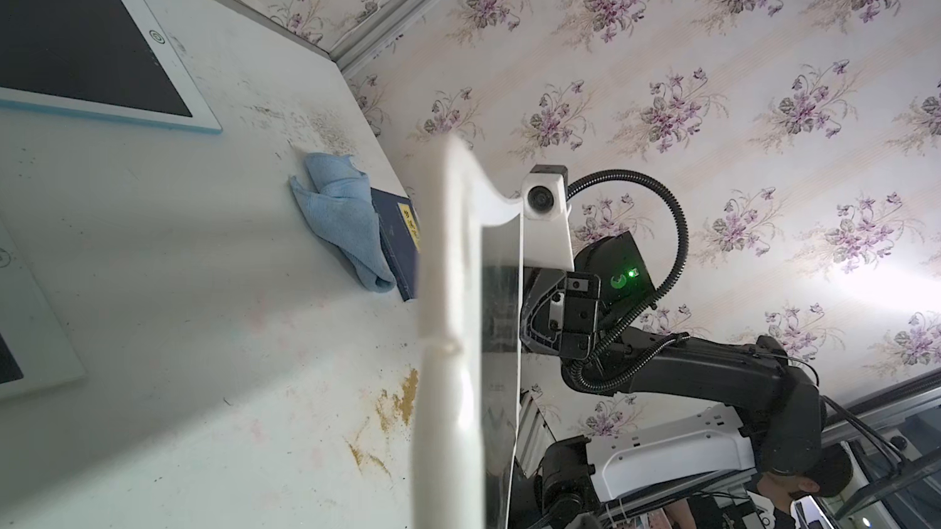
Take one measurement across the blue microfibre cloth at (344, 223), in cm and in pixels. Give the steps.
Physical span: about 7.4 cm
Edges: (320, 237), (373, 209)
Span in pixels = sqrt((373 - 320)^2 + (237 - 209)^2) = 60 px
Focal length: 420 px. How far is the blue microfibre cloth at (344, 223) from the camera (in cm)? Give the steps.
Distance = focal length * physical span / span in pixels = 420 * 7.4 / 60 = 51.8 cm
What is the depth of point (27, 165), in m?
0.277
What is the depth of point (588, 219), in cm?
83.6
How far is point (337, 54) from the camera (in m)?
0.827
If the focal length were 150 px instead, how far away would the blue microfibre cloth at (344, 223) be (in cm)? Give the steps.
Distance = focal length * physical span / span in pixels = 150 * 7.4 / 60 = 18.5 cm
